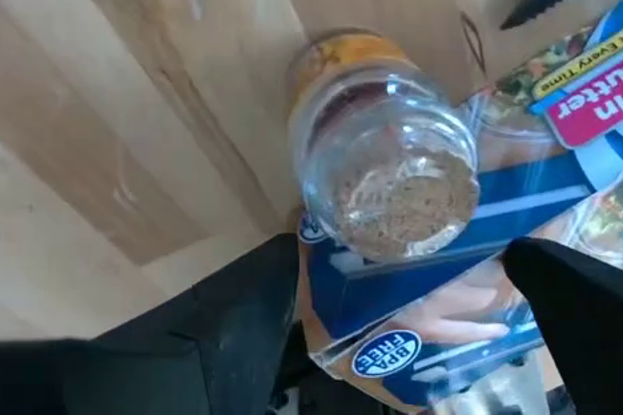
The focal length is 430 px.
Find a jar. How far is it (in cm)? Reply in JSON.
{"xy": [385, 162], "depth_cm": 8.1}
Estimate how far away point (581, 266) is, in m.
0.08
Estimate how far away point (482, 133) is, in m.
0.13
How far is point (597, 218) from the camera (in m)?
0.11
